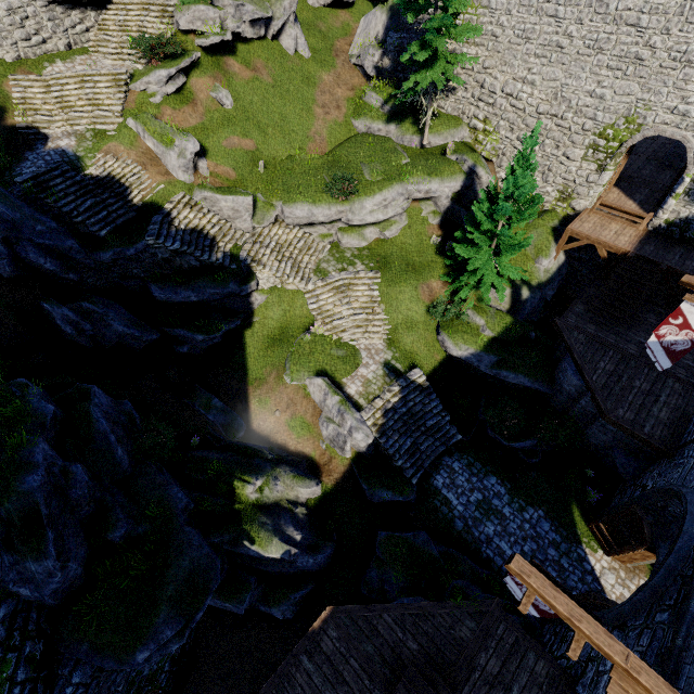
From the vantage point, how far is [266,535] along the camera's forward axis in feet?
42.6

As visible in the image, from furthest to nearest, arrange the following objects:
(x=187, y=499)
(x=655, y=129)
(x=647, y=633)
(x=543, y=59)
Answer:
(x=543, y=59) → (x=655, y=129) → (x=187, y=499) → (x=647, y=633)

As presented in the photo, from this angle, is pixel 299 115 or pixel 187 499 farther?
pixel 299 115

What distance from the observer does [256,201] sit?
1922cm

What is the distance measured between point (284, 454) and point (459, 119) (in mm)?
21884

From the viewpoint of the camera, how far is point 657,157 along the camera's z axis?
900 inches

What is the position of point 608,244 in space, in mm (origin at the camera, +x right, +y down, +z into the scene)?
(13490, -5279, 17875)

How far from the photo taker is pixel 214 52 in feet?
64.4

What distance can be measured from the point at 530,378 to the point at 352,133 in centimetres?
1796

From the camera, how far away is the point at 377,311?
1884cm

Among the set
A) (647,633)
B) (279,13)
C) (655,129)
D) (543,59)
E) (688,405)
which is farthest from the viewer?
(279,13)

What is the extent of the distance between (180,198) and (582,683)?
78.8ft

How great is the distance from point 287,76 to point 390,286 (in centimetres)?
1536

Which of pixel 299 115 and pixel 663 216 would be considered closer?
pixel 663 216

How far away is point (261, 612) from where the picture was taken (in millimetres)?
14016

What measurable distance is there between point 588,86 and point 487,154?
545cm

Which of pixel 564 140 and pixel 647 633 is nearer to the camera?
pixel 647 633

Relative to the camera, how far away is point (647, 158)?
22.8 metres

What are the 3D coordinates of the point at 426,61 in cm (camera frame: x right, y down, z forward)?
(405, -1453, 1764)

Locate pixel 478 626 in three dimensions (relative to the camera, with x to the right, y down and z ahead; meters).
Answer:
(4.00, 8.47, 10.52)

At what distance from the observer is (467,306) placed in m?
18.5

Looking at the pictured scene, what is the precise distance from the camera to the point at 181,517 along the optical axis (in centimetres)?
1220

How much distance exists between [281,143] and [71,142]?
1065 centimetres
